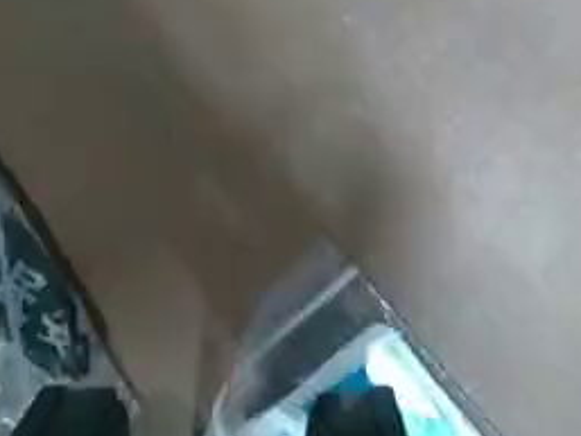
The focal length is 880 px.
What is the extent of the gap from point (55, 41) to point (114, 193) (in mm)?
32

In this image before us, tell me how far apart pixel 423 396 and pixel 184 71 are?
0.276ft

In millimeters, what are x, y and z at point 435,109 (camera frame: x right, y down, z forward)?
(28, -21, 170)

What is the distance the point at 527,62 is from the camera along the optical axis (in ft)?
0.551

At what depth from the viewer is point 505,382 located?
190 mm

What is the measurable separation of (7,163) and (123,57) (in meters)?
0.032

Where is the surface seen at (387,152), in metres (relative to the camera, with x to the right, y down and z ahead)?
(0.019, -0.013, 0.173)

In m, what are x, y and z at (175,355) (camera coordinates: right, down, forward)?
(-0.024, 0.029, 0.185)

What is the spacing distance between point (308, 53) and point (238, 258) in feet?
0.145

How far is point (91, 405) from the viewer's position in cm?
13.4

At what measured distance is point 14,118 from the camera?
16.8cm

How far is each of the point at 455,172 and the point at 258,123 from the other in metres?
0.040

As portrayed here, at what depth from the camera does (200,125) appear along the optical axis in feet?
0.557

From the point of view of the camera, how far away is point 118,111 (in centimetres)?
16.8

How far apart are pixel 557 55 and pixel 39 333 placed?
0.384 feet

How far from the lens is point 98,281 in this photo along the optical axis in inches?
7.07

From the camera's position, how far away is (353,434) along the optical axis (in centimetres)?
12.8

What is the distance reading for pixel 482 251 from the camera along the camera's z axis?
180 millimetres
